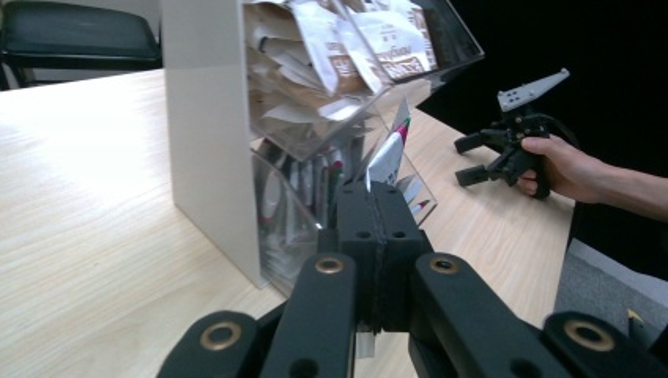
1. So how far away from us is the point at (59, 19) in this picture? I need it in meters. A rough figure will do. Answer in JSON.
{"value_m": 1.03}
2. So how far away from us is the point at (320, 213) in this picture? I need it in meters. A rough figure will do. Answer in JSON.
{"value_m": 0.25}
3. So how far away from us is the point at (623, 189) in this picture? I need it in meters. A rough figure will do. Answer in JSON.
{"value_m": 0.42}
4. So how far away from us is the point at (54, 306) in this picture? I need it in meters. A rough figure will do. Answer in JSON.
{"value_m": 0.23}
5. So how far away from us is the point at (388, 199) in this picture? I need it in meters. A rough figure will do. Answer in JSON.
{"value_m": 0.11}
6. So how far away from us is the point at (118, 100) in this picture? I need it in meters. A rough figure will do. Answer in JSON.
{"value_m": 0.42}
